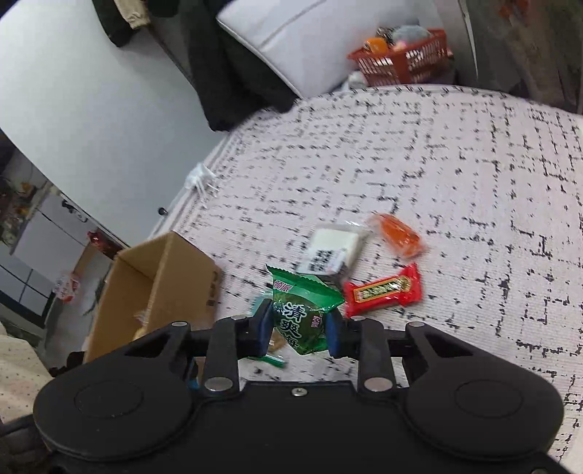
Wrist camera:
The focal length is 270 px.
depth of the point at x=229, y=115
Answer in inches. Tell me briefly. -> In camera coordinates, the point at x=229, y=115 has a depth of 21.2 in.
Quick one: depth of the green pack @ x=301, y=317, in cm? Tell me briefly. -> In camera coordinates, the green pack @ x=301, y=317 has a depth of 12.8 cm.
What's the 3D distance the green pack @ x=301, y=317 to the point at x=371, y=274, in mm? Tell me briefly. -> As the crow flies, the green pack @ x=301, y=317 to the point at x=371, y=274 is 134 mm.
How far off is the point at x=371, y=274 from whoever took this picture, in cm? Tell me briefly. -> The estimated depth of the point at x=371, y=274 from the camera is 24.5 cm.
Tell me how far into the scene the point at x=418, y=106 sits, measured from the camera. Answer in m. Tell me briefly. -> The z-distance from the camera to the point at x=418, y=106 is 0.329 m.
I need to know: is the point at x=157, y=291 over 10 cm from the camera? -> yes
